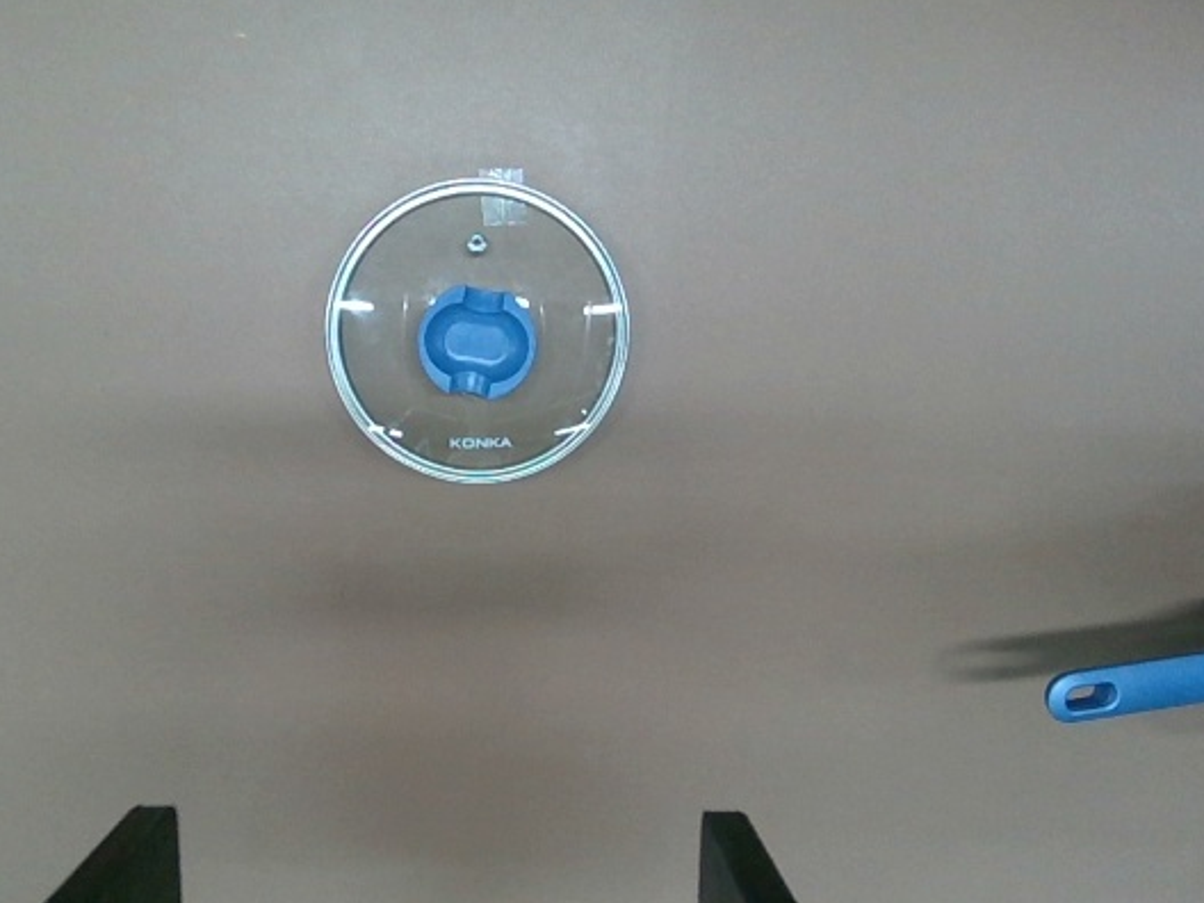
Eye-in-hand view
the lid width across (inches) = 6.7
sensor-to-pot handle distance (inches) = 18.2
